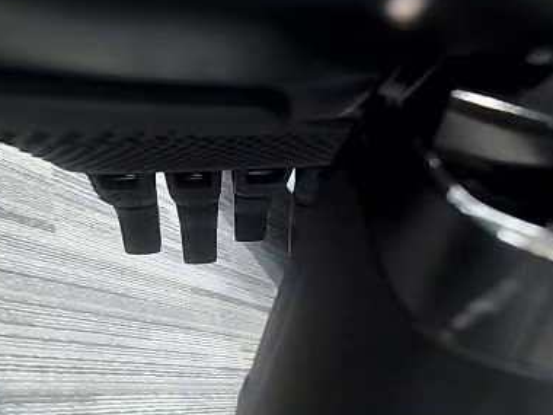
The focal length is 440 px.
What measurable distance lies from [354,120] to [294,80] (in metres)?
0.015

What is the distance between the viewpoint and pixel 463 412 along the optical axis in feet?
0.208

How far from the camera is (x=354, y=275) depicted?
2.74 inches

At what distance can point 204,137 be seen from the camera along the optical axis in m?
0.076

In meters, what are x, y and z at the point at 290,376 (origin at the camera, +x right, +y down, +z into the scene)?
(0.002, 0.030, 0.078)

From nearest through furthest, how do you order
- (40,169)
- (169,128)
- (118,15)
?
(118,15)
(169,128)
(40,169)

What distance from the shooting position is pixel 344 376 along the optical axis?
0.070 meters

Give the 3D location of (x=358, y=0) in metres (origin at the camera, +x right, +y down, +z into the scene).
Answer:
(0.009, -0.024, 0.052)

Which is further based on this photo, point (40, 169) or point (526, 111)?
point (40, 169)

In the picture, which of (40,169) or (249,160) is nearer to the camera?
(249,160)

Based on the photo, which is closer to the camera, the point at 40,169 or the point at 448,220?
the point at 448,220

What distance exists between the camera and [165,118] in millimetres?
67

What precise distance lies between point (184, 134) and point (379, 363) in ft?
0.156

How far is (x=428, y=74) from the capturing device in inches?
2.47

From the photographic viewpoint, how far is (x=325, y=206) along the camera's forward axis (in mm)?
75

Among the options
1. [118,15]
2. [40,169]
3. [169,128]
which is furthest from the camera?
[40,169]

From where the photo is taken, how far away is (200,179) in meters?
0.106

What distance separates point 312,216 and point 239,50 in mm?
34

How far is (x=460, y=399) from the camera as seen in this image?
2.48 inches

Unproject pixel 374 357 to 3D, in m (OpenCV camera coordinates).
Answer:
(0.014, 0.022, 0.067)

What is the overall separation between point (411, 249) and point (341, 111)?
0.023m
